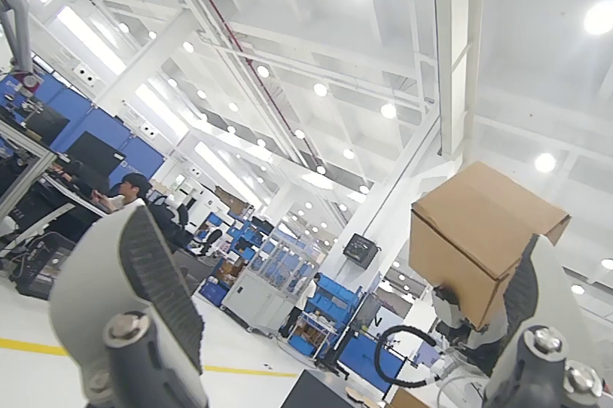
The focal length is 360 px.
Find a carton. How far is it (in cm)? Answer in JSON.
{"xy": [473, 227], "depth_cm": 24.2}
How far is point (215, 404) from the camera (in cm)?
279.7
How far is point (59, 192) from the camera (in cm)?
275.7
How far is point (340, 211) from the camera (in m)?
7.43
